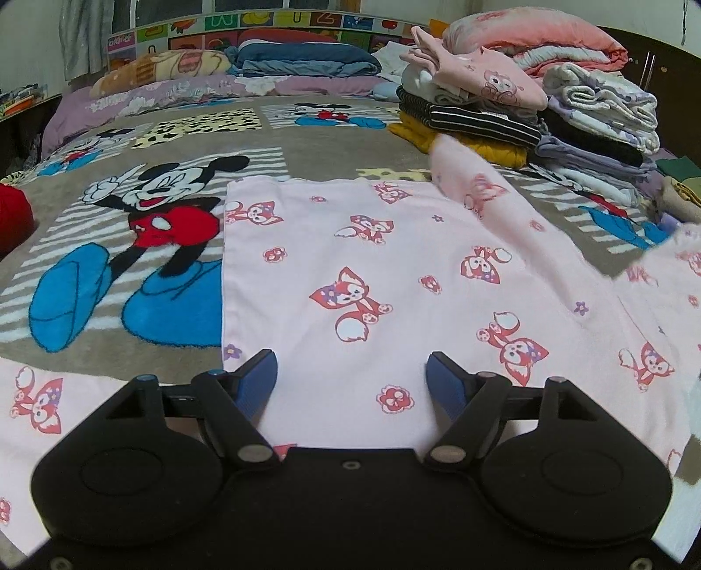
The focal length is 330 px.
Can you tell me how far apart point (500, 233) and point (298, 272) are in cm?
17.5

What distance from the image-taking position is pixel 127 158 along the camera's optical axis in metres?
0.42

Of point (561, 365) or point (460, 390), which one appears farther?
point (561, 365)

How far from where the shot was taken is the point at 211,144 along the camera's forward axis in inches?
17.44

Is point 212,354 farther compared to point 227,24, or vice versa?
point 227,24

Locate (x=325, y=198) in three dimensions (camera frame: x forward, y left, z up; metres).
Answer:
(0.285, 0.024, 0.075)

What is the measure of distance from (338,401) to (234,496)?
0.09 metres

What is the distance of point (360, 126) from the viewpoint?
1.829 ft

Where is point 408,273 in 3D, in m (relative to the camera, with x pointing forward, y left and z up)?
(0.207, -0.035, 0.006)

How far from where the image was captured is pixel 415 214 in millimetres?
278

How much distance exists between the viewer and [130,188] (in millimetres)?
312

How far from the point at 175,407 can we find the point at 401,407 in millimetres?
92

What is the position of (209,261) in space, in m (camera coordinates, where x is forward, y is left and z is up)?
(0.203, 0.095, 0.013)

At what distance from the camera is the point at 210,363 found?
14.1cm

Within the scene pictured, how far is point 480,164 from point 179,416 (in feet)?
1.06

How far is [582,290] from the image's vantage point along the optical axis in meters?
0.20

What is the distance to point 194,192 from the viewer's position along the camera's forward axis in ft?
0.96

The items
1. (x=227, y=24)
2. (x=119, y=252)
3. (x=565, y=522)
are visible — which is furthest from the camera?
(x=227, y=24)

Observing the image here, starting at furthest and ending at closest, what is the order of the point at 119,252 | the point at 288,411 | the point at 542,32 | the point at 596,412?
the point at 542,32 > the point at 119,252 > the point at 288,411 > the point at 596,412

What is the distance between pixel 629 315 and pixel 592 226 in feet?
0.55

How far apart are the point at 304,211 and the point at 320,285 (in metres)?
0.09

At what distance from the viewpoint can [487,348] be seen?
163 mm

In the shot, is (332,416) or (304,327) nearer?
(332,416)
